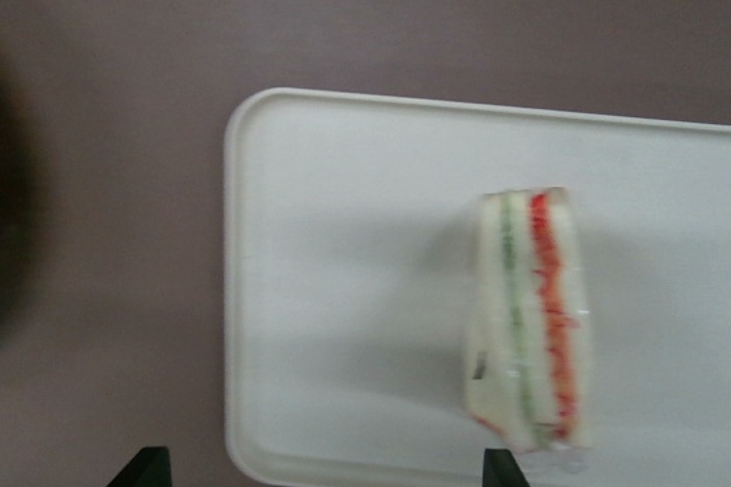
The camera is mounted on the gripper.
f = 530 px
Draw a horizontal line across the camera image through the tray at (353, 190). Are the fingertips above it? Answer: No.
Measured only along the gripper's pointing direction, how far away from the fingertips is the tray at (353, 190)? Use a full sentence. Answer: The forward offset of the tray at (353, 190) from the gripper's fingertips along the gripper's axis is 6.8 inches.
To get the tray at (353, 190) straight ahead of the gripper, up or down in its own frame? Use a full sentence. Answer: In gripper coordinates, pointing straight at the tray at (353, 190) requires the gripper to move up.
